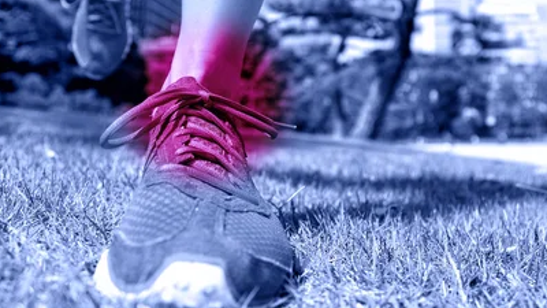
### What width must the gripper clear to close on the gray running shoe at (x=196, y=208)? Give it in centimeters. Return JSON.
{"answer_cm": 8.7}

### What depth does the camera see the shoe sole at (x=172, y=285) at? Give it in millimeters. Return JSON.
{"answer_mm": 465}

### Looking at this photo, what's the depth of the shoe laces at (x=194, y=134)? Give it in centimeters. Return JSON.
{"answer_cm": 56.4}

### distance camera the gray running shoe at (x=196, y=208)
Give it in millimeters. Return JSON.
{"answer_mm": 514}

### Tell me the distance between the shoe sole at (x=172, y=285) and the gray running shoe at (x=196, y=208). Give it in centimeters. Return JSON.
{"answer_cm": 5.8}

